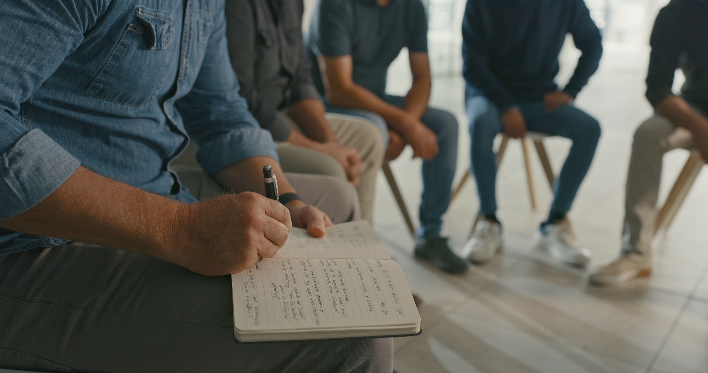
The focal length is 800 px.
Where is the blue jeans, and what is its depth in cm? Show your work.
Pixel: (431, 167)
Endpoints: (397, 97), (440, 234)
Apparent size = √((440 − 397)² + (234 − 97)²) = 144 px
Actual size ≈ 43.2 cm
Depth = focal length × actual size ÷ apparent size = 800 × 43.2 ÷ 144 = 240.0 cm
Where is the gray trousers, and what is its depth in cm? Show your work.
Pixel: (648, 179)
Endpoints: (629, 252), (663, 116)
Apparent size = √((663 − 629)² + (252 − 116)²) = 140 px
Actual size ≈ 39.3 cm
Depth = focal length × actual size ÷ apparent size = 800 × 39.3 ÷ 140 = 224.6 cm
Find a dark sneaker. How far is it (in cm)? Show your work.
Pixel: (440, 255)
Endpoints: (416, 240), (467, 270)
Apparent size = √((467 − 416)² + (270 − 240)²) = 59 px
Actual size ≈ 17.0 cm
Depth = focal length × actual size ÷ apparent size = 800 × 17.0 ÷ 59 = 230.5 cm
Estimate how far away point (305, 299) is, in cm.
121.5
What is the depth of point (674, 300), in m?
2.092
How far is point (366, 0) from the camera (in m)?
2.424
